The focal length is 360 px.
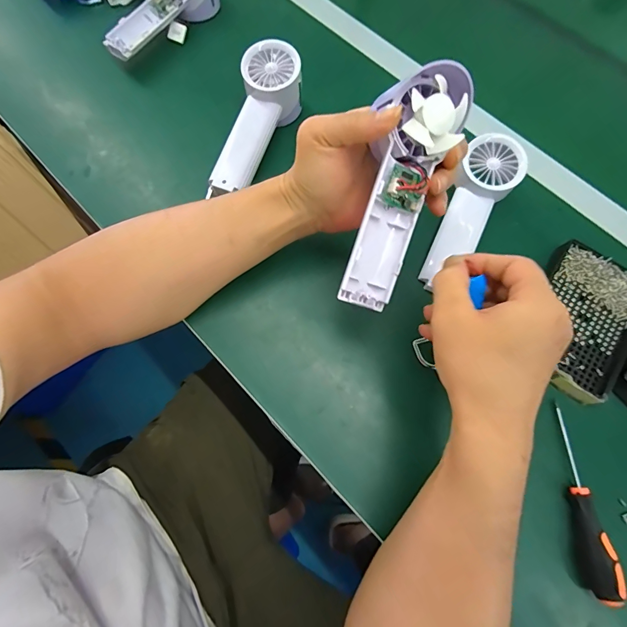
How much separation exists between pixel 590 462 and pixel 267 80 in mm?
493

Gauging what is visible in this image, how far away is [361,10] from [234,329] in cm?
92.8

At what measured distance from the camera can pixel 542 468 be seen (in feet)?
1.136

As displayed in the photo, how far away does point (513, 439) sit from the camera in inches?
8.72

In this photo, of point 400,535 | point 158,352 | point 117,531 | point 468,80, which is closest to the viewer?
point 468,80

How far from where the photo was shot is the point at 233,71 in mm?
426

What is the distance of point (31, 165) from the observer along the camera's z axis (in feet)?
1.437

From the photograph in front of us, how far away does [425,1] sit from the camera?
0.805 m

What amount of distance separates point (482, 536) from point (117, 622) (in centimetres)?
29.9

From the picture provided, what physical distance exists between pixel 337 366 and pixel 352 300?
0.097 meters

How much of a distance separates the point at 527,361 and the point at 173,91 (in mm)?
491

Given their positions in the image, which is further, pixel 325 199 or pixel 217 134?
pixel 217 134

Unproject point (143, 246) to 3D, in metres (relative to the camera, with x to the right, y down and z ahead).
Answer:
(-0.142, -0.056, 0.296)

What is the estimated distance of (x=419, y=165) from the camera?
0.273 m

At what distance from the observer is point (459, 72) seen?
0.795 ft

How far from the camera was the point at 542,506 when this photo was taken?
33.8cm

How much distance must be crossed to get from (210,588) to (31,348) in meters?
0.310

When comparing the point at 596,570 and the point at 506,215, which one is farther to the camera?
the point at 506,215

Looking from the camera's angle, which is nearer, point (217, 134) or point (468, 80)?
point (468, 80)

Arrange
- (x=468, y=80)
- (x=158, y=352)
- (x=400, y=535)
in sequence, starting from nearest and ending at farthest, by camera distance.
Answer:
(x=468, y=80) → (x=400, y=535) → (x=158, y=352)

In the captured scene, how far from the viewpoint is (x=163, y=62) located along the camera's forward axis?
0.466 metres

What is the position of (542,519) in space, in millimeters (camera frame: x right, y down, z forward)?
(203, 182, 337)

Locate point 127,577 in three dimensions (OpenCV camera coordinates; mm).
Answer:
(-167, 236, 330)
